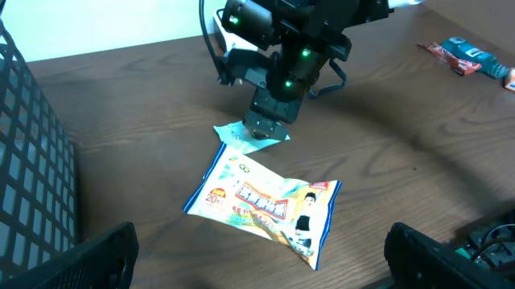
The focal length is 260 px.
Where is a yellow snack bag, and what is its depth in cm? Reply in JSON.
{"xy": [276, 207], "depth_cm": 41.4}
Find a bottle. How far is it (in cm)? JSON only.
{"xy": [463, 50], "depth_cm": 75.8}
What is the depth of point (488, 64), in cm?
71.4
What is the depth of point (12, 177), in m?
0.233
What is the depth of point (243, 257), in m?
0.380
